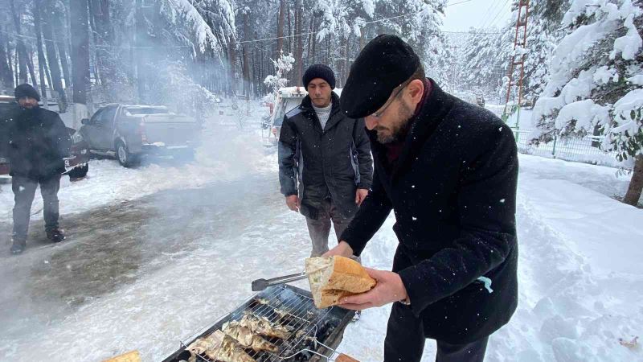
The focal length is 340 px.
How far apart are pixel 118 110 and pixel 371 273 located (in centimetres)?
1184

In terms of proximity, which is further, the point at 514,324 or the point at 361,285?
the point at 514,324

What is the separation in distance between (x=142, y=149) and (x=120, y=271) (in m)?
6.40

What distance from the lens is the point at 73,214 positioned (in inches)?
277

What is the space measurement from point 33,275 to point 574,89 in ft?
33.5

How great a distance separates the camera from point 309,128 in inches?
137

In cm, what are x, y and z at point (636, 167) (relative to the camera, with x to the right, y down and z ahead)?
(687, -29, 745)

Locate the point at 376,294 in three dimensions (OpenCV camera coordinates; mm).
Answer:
(226, 468, 1402)

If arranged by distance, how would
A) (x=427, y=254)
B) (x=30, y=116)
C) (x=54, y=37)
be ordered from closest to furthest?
(x=427, y=254), (x=30, y=116), (x=54, y=37)

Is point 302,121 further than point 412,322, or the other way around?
point 302,121

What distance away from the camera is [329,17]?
2545 centimetres

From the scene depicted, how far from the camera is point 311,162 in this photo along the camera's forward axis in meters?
3.57

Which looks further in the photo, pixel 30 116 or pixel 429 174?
pixel 30 116

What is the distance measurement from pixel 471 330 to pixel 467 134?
0.96 meters

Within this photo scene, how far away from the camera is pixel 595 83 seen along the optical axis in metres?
7.13

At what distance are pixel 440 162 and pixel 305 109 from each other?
2.26 meters

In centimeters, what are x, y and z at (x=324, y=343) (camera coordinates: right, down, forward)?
(2, 101, 213)

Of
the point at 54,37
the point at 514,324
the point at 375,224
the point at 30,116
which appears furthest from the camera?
the point at 54,37

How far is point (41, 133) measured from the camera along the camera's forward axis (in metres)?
5.29

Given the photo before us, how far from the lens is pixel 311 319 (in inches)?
95.3

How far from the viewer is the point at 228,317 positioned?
2434 mm

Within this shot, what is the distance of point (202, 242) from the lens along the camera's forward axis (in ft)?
18.9

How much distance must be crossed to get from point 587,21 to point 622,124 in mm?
2815
